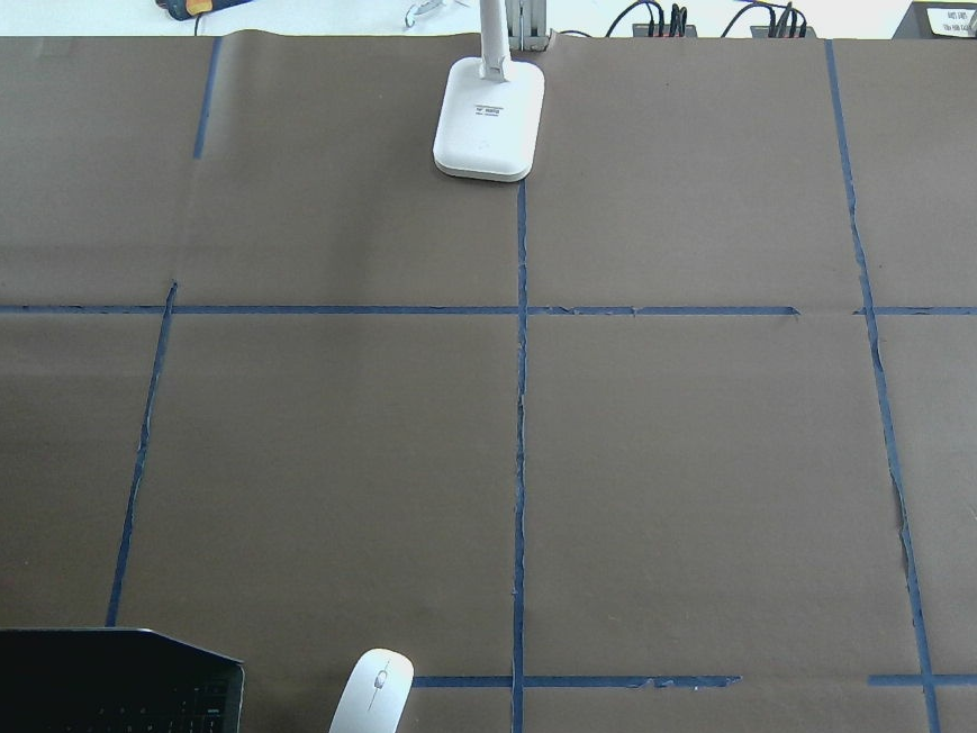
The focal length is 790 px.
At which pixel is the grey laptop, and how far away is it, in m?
(18, 718), 0.731 m
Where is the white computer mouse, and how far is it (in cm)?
(377, 689), 72.9 cm
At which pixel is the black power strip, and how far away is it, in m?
(678, 24), 1.109 m
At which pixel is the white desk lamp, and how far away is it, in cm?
(487, 128), 95.7 cm
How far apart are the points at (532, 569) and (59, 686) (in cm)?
45.6
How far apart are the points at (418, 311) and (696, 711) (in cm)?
51.2
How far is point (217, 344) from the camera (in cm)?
87.7
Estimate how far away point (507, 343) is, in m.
0.88
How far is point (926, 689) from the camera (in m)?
0.76
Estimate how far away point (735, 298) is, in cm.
90.0
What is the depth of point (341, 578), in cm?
78.9
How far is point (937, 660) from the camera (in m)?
0.77
